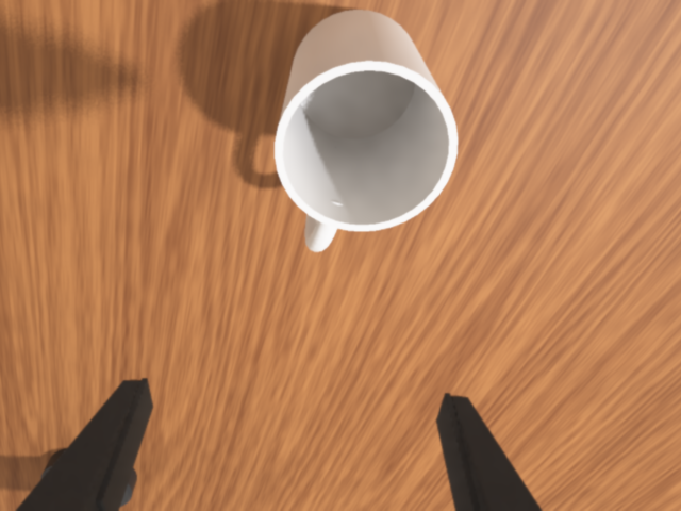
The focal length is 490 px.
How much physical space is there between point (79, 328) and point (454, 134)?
0.330m

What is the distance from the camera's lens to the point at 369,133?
0.285m

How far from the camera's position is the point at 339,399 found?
1.419 feet

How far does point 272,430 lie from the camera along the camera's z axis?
458 millimetres

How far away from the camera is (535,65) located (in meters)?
0.269

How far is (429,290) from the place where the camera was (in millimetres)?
360

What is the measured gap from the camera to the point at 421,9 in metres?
0.251

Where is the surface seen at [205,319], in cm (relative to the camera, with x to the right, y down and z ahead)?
(-10.4, 5.0, 37.5)

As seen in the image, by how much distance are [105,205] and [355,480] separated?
1.211ft

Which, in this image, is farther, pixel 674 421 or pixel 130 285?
pixel 674 421

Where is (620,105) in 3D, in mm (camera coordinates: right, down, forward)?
(155, -83, 283)

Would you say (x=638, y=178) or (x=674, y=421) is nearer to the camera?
(x=638, y=178)

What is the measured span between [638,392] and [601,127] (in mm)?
255

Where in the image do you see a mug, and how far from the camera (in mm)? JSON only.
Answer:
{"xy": [362, 128], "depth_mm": 283}

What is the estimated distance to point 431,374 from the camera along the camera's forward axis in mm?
414

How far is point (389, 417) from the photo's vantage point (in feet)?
1.470

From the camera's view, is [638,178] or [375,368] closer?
[638,178]

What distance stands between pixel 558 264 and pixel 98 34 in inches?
12.48
